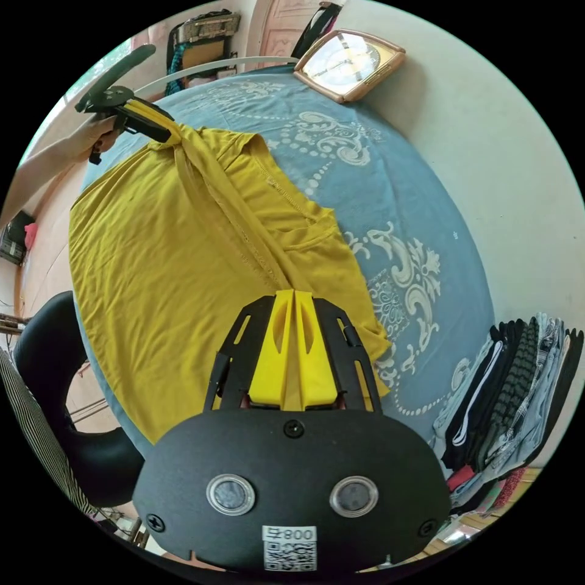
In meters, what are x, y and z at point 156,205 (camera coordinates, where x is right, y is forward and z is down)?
(-0.227, 0.199, -0.150)

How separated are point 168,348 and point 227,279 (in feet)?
0.413

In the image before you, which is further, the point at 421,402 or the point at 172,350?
the point at 421,402

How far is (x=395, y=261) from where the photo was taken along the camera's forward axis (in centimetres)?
27.7

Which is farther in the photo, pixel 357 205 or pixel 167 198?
pixel 357 205

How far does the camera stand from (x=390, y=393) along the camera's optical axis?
24.5 cm

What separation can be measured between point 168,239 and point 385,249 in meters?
0.359

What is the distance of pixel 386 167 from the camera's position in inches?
12.17

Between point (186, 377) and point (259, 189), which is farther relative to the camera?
point (259, 189)

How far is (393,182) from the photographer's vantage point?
305 millimetres

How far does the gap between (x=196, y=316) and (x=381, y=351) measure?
0.270m

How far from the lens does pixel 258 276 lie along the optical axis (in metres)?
0.224

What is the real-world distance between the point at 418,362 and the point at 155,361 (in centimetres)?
44.5

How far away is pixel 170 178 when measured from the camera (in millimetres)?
207

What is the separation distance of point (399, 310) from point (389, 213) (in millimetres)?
193

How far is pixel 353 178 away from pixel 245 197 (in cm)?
22.0

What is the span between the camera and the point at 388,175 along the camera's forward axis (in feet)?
1.002

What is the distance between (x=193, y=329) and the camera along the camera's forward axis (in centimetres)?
19.7

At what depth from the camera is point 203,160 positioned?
0.223m

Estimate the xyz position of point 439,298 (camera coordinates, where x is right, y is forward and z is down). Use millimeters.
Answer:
(313, 290, 3)

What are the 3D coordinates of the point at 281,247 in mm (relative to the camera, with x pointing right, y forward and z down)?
(-19, 234, -70)
